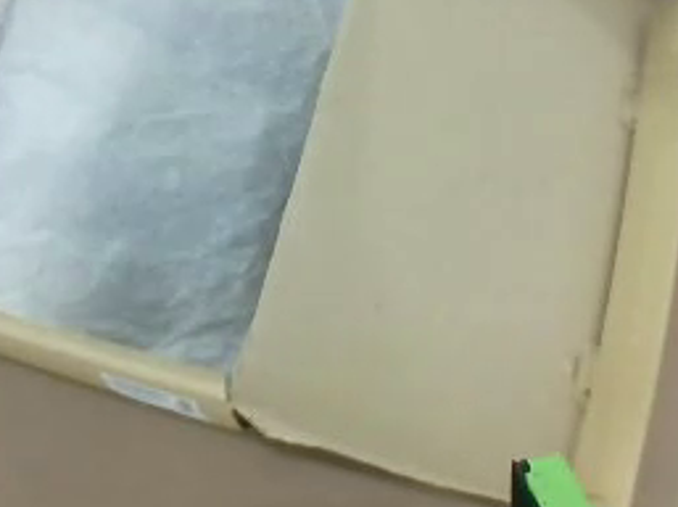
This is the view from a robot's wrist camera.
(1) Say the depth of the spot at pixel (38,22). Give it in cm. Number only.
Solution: 47.3
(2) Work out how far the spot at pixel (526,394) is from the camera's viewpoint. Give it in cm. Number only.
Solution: 50.7
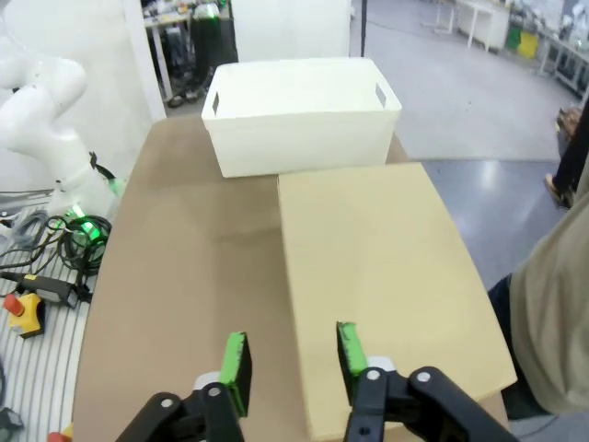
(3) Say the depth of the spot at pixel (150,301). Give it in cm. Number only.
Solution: 47.8
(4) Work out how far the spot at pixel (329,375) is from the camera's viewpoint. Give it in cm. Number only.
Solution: 28.9
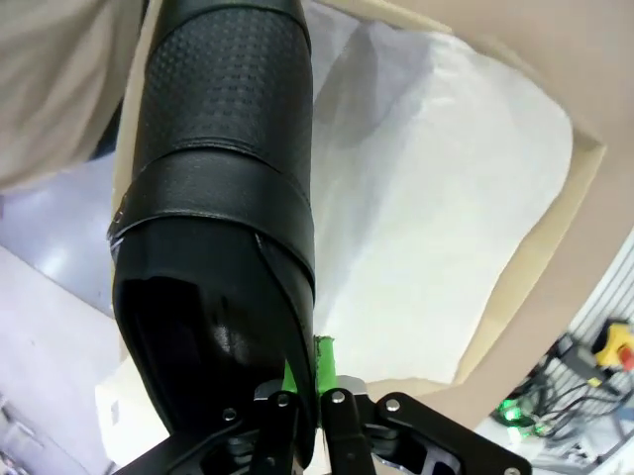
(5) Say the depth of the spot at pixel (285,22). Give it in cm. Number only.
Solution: 11.8
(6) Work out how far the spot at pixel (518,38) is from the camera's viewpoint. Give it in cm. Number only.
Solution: 27.5
